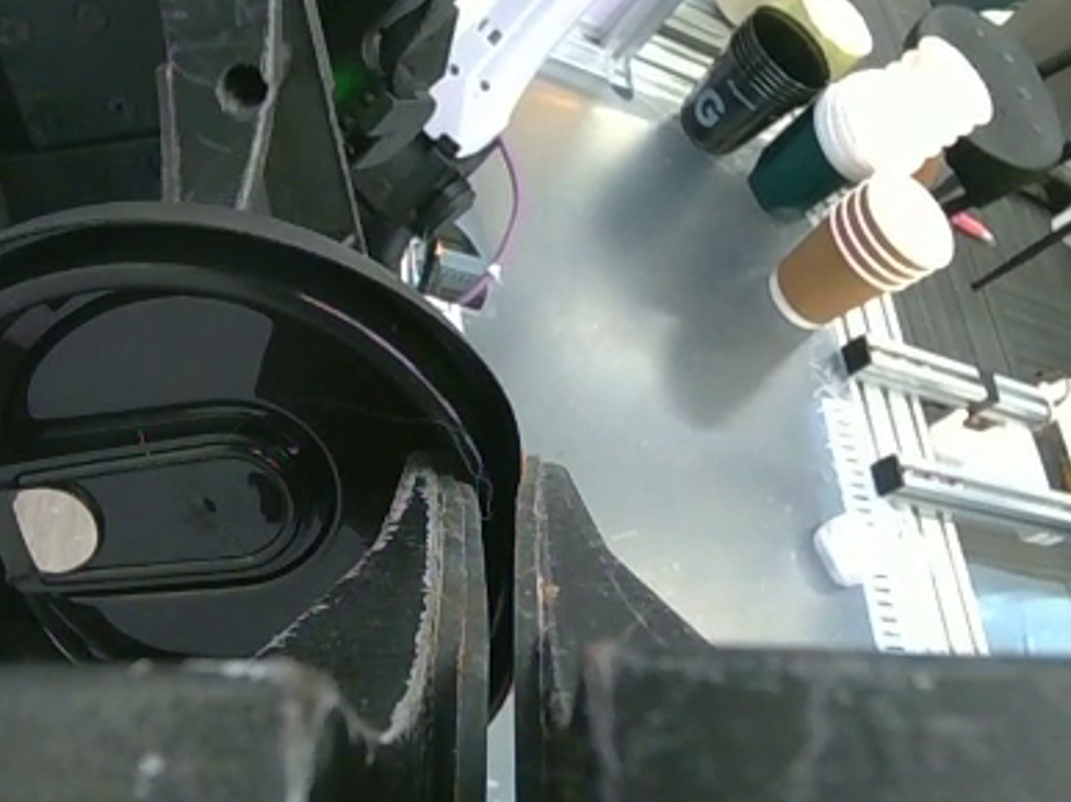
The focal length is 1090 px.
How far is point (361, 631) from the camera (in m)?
0.085
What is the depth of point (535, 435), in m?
0.722
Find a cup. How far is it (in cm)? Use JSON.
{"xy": [770, 70], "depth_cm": 89.8}
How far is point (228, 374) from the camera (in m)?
0.141
